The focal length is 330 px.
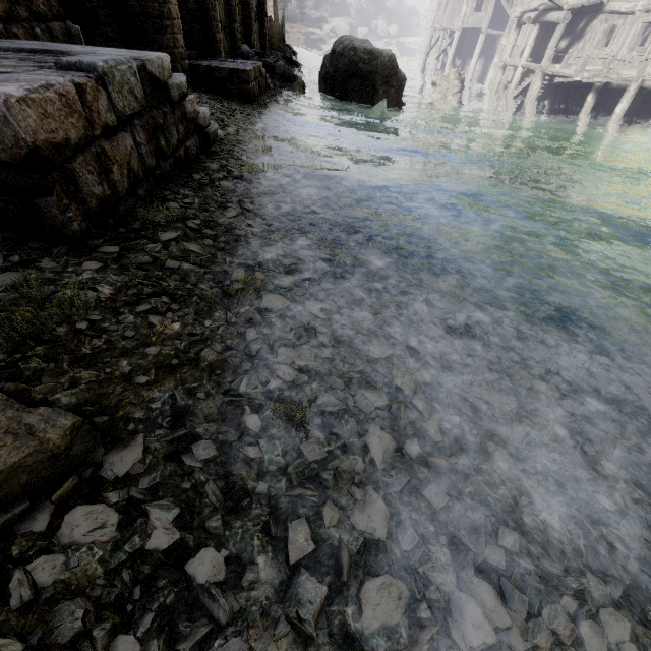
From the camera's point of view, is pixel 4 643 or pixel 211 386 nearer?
pixel 4 643

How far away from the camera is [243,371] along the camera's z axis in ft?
8.14

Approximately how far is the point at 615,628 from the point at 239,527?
2.08 meters

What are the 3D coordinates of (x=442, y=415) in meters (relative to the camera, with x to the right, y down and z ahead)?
(0.95, 0.73, 2.64)

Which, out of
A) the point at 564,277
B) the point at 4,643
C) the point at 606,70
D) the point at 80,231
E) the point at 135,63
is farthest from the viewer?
the point at 606,70

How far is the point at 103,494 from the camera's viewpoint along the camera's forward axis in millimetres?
1629

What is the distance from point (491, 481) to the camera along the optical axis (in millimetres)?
2270

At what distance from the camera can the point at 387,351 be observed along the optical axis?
119 inches

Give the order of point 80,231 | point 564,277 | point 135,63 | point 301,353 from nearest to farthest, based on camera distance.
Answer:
point 301,353
point 80,231
point 135,63
point 564,277

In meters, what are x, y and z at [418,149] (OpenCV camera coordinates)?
(3.50, -6.63, 12.23)

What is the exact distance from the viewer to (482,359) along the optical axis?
10.8 feet

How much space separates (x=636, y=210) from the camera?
8.74m

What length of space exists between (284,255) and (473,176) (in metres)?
8.63

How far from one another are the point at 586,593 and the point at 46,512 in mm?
2878

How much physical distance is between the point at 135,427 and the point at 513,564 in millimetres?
2341

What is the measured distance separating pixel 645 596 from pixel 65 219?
5.10 m

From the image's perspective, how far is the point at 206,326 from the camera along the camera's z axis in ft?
9.06

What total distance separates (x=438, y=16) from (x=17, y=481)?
157ft

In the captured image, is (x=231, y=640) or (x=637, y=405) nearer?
(x=231, y=640)

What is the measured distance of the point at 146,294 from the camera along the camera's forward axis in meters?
2.87

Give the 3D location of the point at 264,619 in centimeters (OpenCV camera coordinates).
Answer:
(-27, 130, 144)

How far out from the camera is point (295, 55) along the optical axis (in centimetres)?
4591
